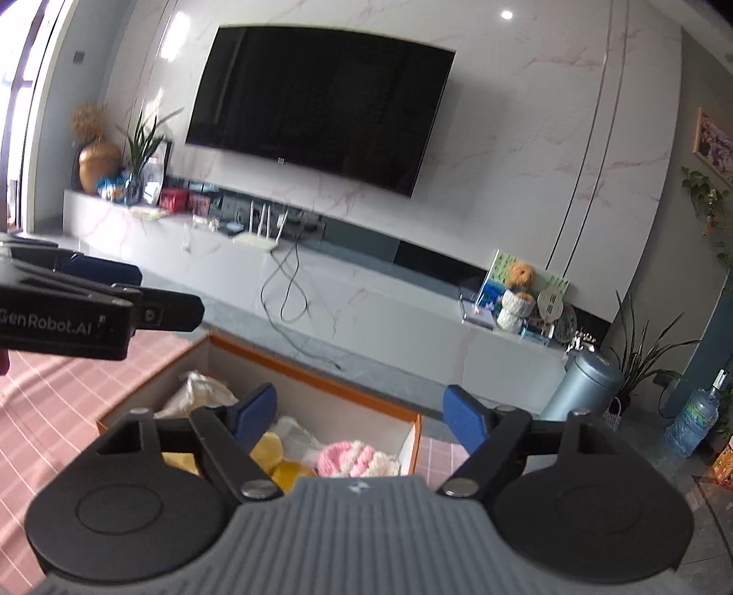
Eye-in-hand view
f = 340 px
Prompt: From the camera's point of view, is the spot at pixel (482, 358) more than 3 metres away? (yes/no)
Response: no

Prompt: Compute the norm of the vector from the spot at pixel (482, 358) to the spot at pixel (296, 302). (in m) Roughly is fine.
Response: 0.8

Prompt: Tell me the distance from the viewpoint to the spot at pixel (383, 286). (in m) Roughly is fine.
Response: 1.5

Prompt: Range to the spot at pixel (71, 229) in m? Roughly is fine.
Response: 1.7

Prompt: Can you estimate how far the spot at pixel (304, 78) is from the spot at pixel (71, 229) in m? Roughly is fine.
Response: 1.9

